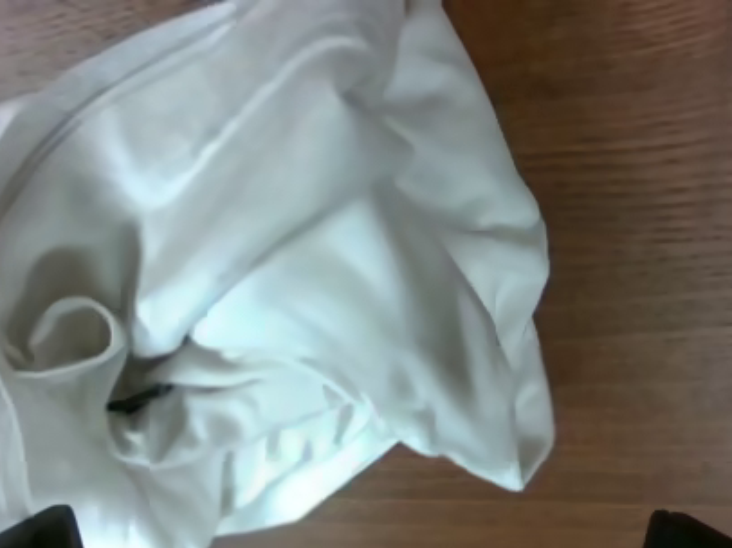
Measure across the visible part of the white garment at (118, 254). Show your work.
Physical span ≈ 15.9 cm
Edge pixels: (61, 77), (210, 539)
Span in pixels = √((210 − 61)² + (539 − 77)²) = 485 px
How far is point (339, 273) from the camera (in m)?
0.158
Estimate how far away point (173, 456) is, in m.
0.198
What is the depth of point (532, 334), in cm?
17.9
